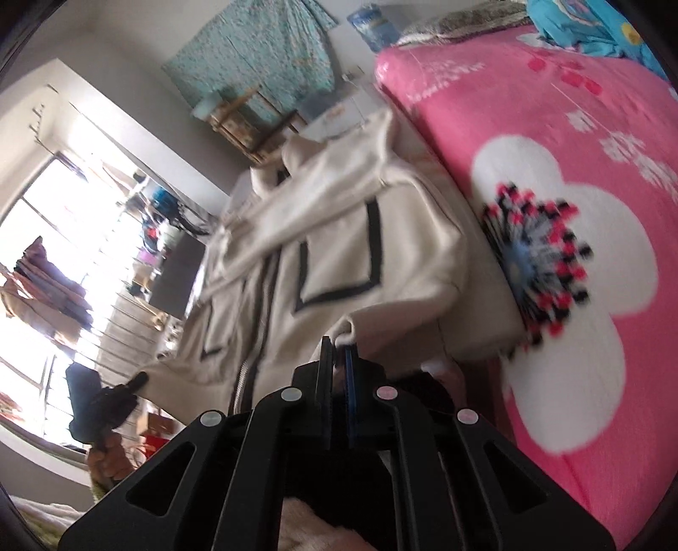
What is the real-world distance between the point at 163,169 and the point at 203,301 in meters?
1.767

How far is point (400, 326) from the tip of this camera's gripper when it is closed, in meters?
0.038

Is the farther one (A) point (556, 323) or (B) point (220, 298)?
(B) point (220, 298)

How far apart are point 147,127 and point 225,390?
1973mm

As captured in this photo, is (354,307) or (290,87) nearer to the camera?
(354,307)

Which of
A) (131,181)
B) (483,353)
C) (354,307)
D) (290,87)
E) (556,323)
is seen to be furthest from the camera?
(131,181)

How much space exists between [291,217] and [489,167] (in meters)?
0.290

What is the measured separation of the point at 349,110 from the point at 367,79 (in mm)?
1537

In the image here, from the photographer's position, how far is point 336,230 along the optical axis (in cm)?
32.4

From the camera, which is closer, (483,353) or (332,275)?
(483,353)

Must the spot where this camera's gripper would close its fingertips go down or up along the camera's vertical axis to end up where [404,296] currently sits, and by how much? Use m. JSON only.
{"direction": "up", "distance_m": 0.024}

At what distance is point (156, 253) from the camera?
168.9 cm

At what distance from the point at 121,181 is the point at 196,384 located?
8.656 ft

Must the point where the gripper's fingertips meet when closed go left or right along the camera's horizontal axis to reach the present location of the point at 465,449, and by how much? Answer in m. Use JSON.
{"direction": "right", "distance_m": 0.034}

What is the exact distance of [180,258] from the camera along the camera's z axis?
1.516 metres

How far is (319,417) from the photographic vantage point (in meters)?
0.072

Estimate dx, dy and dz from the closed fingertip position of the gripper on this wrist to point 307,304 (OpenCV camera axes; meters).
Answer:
(-0.031, -0.010, 0.149)

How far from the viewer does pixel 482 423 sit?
0.061m

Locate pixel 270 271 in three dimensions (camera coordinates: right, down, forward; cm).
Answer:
(-9.7, -1.2, 37.6)

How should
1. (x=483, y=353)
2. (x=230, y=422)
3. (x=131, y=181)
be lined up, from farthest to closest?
1. (x=131, y=181)
2. (x=483, y=353)
3. (x=230, y=422)

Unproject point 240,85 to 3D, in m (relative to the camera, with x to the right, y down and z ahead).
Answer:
(-0.766, -1.554, 1.554)

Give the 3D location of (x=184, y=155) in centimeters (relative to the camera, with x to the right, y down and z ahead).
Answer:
(-111.1, -91.4, 152.3)

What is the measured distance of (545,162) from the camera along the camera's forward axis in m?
0.148

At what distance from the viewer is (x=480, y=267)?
0.175 m

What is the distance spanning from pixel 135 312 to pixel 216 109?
2.057 meters

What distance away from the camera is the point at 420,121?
1.113 feet

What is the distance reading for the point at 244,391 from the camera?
0.888ft
